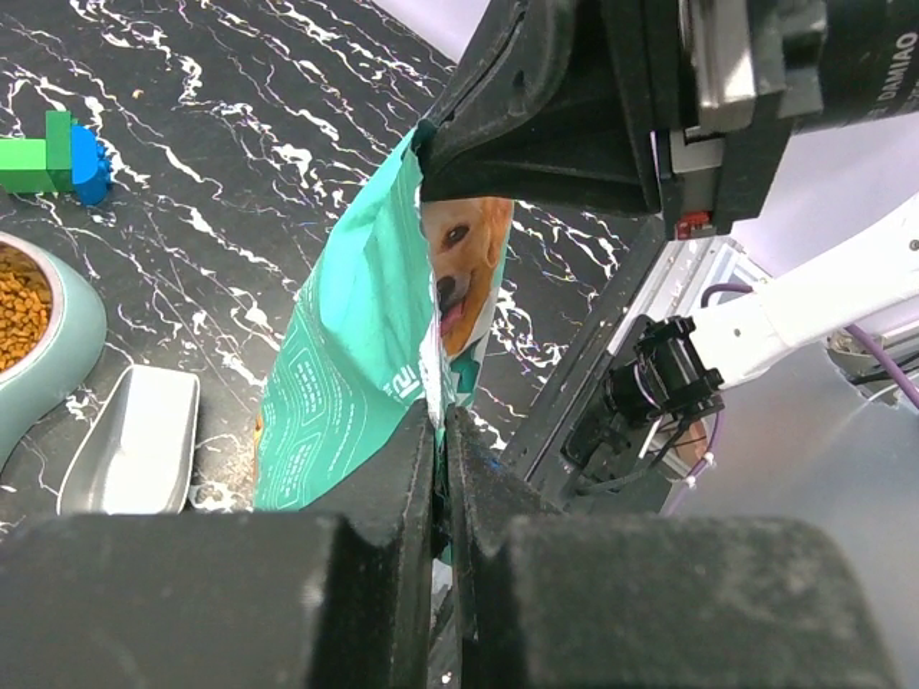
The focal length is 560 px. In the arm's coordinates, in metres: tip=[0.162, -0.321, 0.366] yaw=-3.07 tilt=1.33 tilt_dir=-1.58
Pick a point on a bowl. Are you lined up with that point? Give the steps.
Bowl: pixel (39, 381)
Where the gripper would land if lowered straight down: (441, 417)
Offset right in the picture ≈ -0.211 m
Offset up in the picture ≈ 0.103 m
Picture right, in the arm's axes = (cos(yaw), sin(yaw)) = (cos(-3.07), sin(-3.07)) = (-0.997, -0.072)
Picture up, in the arm's axes = (-sin(yaw), cos(yaw)) = (0.072, -0.997)
Move = offset right × picture right + offset up × picture up = -0.211 × (-0.997, -0.072) + 0.103 × (0.072, -0.997) = (0.218, -0.087) m
New position = tip + move = (0.162, -0.321) + (0.218, -0.087) = (0.380, -0.408) m
Distance to move = √(0.218² + (-0.087)²) = 0.235 m
Lined up (within 0.02 m)? 0.235 ≥ 0.02, so no
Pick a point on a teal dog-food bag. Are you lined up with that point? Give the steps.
Teal dog-food bag: pixel (394, 309)
Where the gripper would land if lowered straight down: (441, 417)
Offset right in the picture ≈ -0.011 m
Offset up in the picture ≈ 0.039 m
Picture right, in the arm's axes = (cos(yaw), sin(yaw)) = (cos(-3.07), sin(-3.07)) = (-0.997, -0.072)
Picture up, in the arm's axes = (-sin(yaw), cos(yaw)) = (0.072, -0.997)
Move = offset right × picture right + offset up × picture up = -0.011 × (-0.997, -0.072) + 0.039 × (0.072, -0.997) = (0.014, -0.038) m
New position = tip + move = (0.162, -0.321) + (0.014, -0.038) = (0.176, -0.359) m
Distance to move = √(0.014² + (-0.038)²) = 0.040 m
Lined up (within 0.02 m)? 0.040 ≥ 0.02, so no
